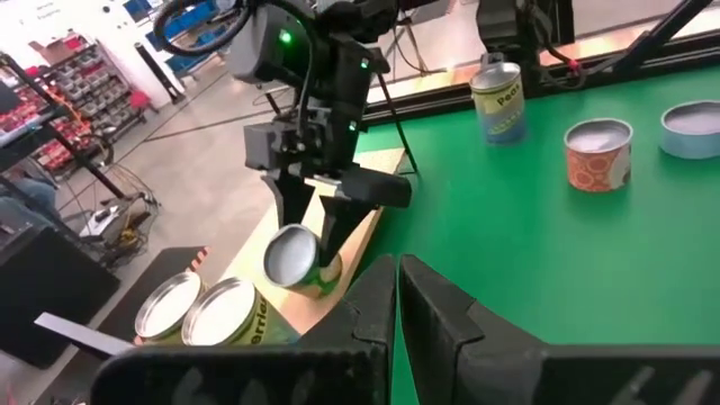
**Question:** quick q: the spot at pixel column 170, row 268 under 130 inches from the cam? Write 1 for yes and 0 for no.
**Answer:** 1

**Question:** quick q: the spot at pixel column 255, row 308 under 5 inches from the cam? Write 1 for yes and 0 for no.
**Answer:** 0

**Question:** quick q: the spot at pixel column 90, row 277 under 42 inches from the cam? Write 1 for yes and 0 for no.
**Answer:** 0

